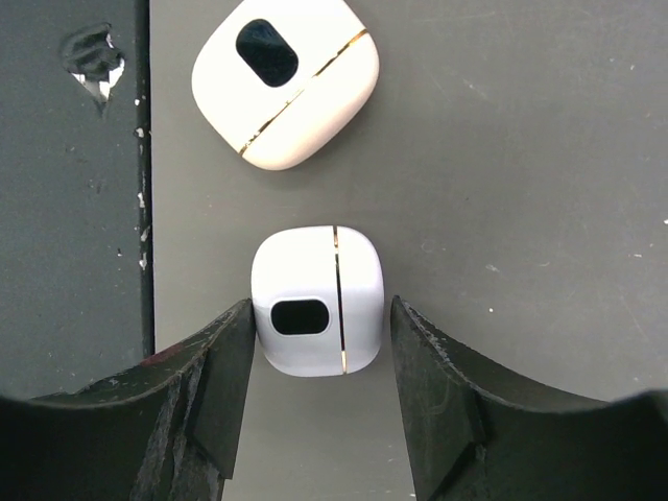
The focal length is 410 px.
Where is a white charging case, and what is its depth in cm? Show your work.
Pixel: (316, 277)
Edge pixels: (312, 226), (324, 374)
Apparent span = √((324 − 312)² + (374 − 226)²) = 148 px
Actual span ≈ 5.0 cm
Distance from the camera = focal length × actual span / apparent span = 410 × 5.0 / 148 = 13.9 cm
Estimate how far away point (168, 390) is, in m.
0.072
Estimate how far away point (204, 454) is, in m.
0.088
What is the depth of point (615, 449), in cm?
3.8
